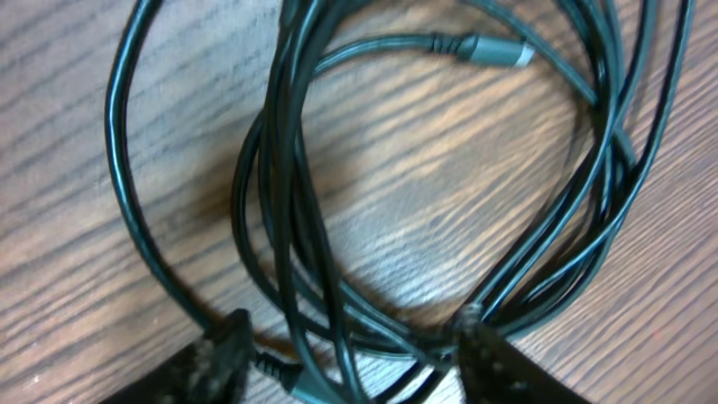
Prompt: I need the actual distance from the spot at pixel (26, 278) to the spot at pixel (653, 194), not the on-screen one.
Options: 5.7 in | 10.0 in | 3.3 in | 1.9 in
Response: 10.0 in

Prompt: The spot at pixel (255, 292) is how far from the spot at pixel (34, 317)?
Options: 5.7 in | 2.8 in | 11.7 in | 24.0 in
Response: 2.8 in

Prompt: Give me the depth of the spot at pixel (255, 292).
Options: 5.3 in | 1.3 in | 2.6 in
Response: 5.3 in

